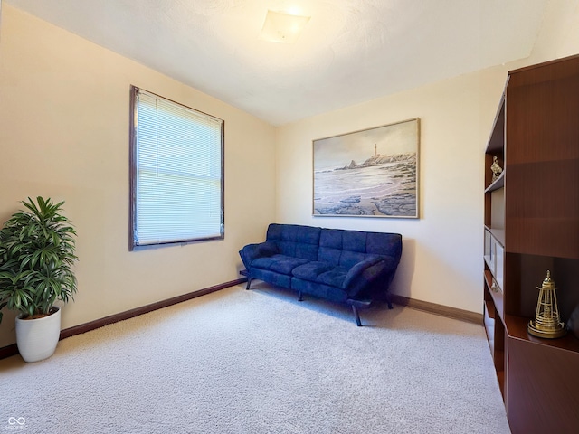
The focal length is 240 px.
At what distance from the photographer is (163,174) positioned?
280 centimetres

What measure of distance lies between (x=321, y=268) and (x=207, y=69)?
2.58 meters

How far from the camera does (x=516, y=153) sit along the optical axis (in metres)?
1.06

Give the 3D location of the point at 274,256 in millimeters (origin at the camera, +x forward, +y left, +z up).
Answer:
(3586, 221, -583)

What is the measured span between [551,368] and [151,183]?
10.7 ft

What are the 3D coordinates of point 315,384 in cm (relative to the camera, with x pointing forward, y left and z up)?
(160, -17, -111)

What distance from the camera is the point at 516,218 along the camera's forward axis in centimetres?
106

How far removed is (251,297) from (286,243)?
964 mm

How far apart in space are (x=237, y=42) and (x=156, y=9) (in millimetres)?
631

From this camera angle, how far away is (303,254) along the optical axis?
351 cm

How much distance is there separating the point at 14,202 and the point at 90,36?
5.19 ft

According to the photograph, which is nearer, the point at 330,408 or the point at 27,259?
the point at 330,408

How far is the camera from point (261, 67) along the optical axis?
2537 millimetres

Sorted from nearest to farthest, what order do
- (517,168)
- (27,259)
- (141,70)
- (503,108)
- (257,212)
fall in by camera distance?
1. (517,168)
2. (503,108)
3. (27,259)
4. (141,70)
5. (257,212)

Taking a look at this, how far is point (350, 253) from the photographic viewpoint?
121 inches

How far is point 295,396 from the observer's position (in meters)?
1.49

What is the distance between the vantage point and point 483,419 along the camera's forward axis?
1.32 m

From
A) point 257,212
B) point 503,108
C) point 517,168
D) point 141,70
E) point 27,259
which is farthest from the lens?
point 257,212

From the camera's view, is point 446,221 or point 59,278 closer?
point 59,278

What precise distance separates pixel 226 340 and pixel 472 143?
3132 millimetres

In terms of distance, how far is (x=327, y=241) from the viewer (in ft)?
10.9

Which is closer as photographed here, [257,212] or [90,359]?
[90,359]

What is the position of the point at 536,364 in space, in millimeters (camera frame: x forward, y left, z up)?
(999, -1017, -610)
